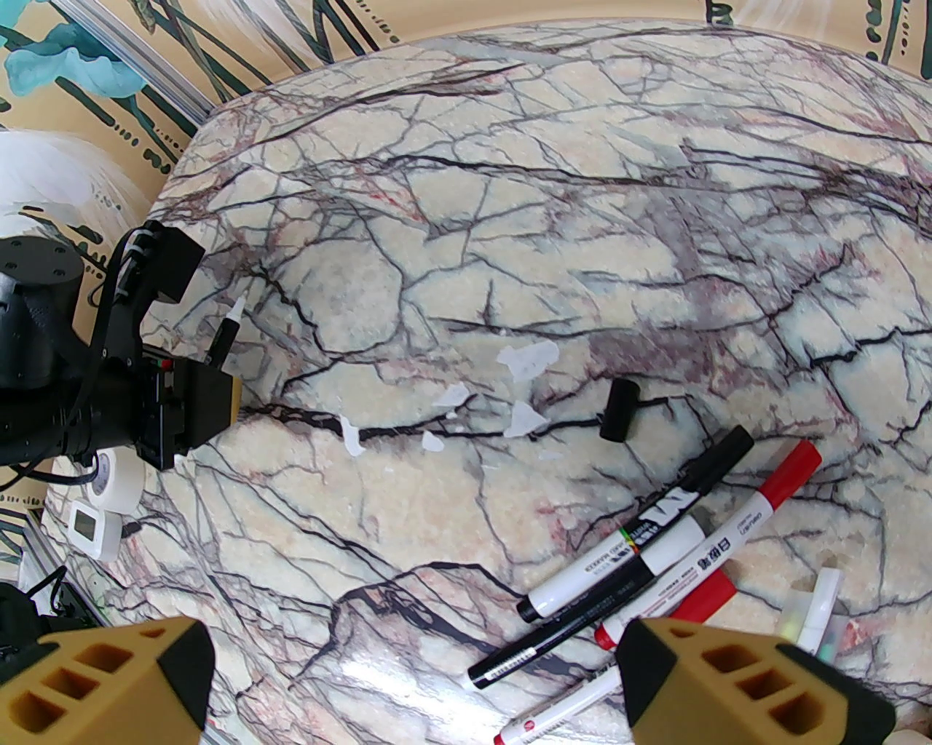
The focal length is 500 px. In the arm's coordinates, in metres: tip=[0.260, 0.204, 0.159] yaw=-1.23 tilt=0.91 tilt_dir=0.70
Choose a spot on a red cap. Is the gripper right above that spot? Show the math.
Red cap: at (801, 464)
Going straight down, the gripper lands at: (557, 574)
Gap right in the image: about 0.132 m
Gap up in the image: about 0.034 m
Image right, in the arm's axes = (cos(yaw), sin(yaw)) = (cos(-1.23), sin(-1.23)) = (0.334, -0.942)
Image up, in the arm's axes = (-sin(yaw), cos(yaw)) = (0.942, 0.334)
Move = gap right * image right + gap up * image up = 0.132 * (0.334, -0.942) + 0.034 * (0.942, 0.334) = (0.076, -0.113) m
New position = tip + move = (0.260, 0.204) + (0.076, -0.113) = (0.336, 0.091) m
Distance to move = sqrt(0.076^2 + (-0.113)^2) = 0.136 m
Lined up (within 0.02 m)? 0.136 >= 0.02, so no
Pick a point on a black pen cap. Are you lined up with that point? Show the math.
Black pen cap: at (723, 456)
Going straight down, the gripper lands at: (557, 574)
Gap right in the image: about 0.089 m
Gap up in the image: about 0.047 m
Image right, in the arm's axes = (cos(yaw), sin(yaw)) = (cos(-1.23), sin(-1.23)) = (0.334, -0.942)
Image up, in the arm's axes = (-sin(yaw), cos(yaw)) = (0.942, 0.334)
Move = gap right * image right + gap up * image up = 0.089 * (0.334, -0.942) + 0.047 * (0.942, 0.334) = (0.074, -0.068) m
New position = tip + move = (0.260, 0.204) + (0.074, -0.068) = (0.334, 0.136) m
Distance to move = sqrt(0.074^2 + (-0.068)^2) = 0.100 m
Lined up (within 0.02 m)? 0.100 >= 0.02, so no
